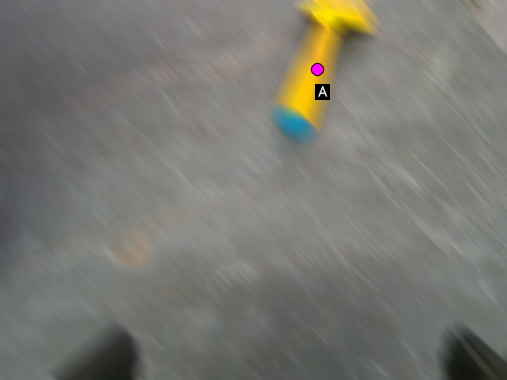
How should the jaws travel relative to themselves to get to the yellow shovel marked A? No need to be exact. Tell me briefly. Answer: 20 millimeters to the right, 40 millimeters up and 184 millimeters forward, relative to the hand.
